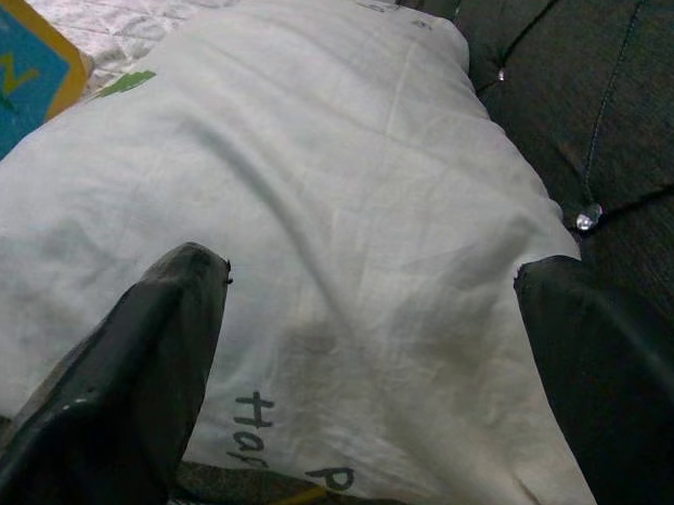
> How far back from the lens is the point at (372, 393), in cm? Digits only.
19
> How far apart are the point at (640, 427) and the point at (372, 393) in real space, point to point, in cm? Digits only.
13
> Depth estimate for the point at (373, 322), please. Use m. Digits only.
0.18
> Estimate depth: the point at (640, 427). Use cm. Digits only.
6
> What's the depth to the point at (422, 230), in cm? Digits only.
19
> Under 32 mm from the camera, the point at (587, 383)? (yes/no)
no
